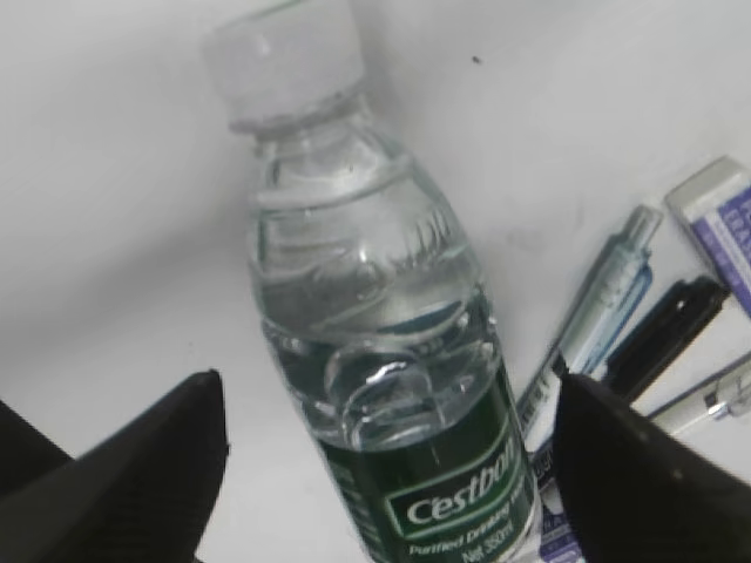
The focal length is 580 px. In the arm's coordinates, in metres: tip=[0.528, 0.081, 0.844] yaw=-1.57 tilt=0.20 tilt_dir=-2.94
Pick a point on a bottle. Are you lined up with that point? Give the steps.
Bottle: pixel (379, 323)
Going straight down, the gripper lands at: (385, 382)
Error right in the image ≈ -0.001 m
Error up in the image ≈ 0.014 m
Image right, in the arm's axes = (cos(yaw), sin(yaw)) = (cos(-1.57), sin(-1.57)) = (0.001, -1.000)
Image up, in the arm's axes = (-sin(yaw), cos(yaw)) = (1.000, 0.001)
Move = error right * image right + error up * image up = -0.001 * (0.001, -1.000) + 0.014 * (1.000, 0.001) = (0.014, 0.001) m
Target = tip + move = (0.528, 0.081) + (0.014, 0.001) = (0.542, 0.082) m
Length of the move = sqrt(0.014^2 + 0.001^2) = 0.014 m
Lined up (within 0.02 m)? 0.014 < 0.02, so yes
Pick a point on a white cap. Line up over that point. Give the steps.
White cap: pixel (285, 58)
Going straight down, the gripper lands at: (385, 382)
Error right in the image ≈ -0.023 m
Error up in the image ≈ 0.059 m
Image right, in the arm's axes = (cos(yaw), sin(yaw)) = (cos(-1.57), sin(-1.57)) = (0.001, -1.000)
Image up, in the arm's axes = (-sin(yaw), cos(yaw)) = (1.000, 0.001)
Move = error right * image right + error up * image up = -0.023 * (0.001, -1.000) + 0.059 * (1.000, 0.001) = (0.059, 0.023) m
Target = tip + move = (0.528, 0.081) + (0.059, 0.023) = (0.587, 0.104) m
Length of the move = sqrt(0.059^2 + 0.023^2) = 0.063 m
Lined up before the move (within 0.02 m)? 0.063 >= 0.02, so no
